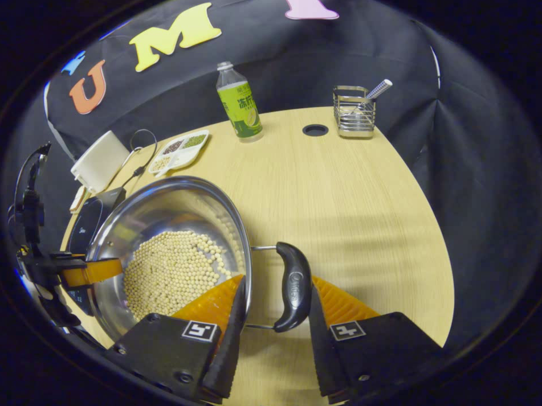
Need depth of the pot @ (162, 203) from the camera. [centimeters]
Approximately 22.3 cm
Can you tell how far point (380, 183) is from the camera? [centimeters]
Approximately 23.7 cm
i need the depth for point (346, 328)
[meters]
Approximately 0.059 m
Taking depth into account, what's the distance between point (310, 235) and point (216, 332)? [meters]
Approximately 0.172 m
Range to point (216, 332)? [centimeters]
Approximately 5.9 cm
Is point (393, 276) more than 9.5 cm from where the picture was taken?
Yes
